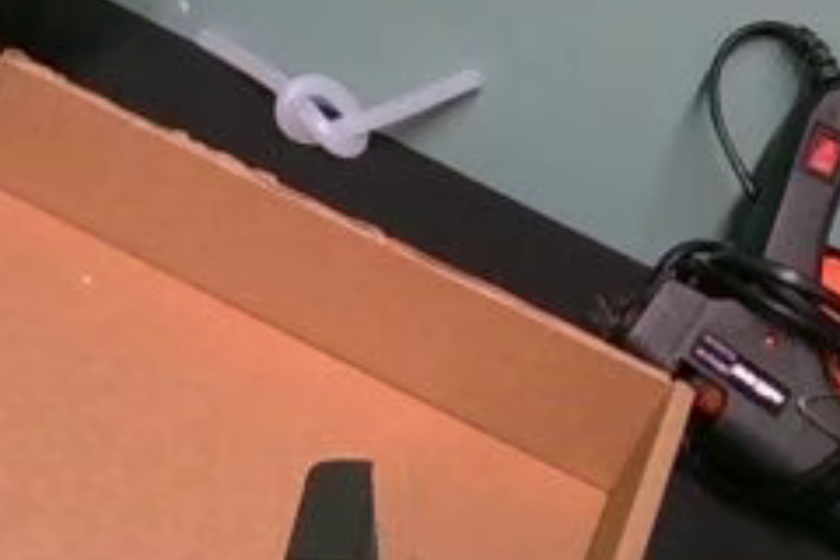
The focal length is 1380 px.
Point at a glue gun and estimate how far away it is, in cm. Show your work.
Pixel: (799, 337)
Edges: (770, 509), (782, 23)
Size in pixels = sqrt((782 - 770)^2 + (509 - 23)^2) = 486 px
Real size: about 13.5 cm
Depth = focal length * real size / size in pixels = 1380 * 13.5 / 486 = 38.3 cm
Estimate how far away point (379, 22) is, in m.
0.442
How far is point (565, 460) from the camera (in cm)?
35.0
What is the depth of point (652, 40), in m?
0.415
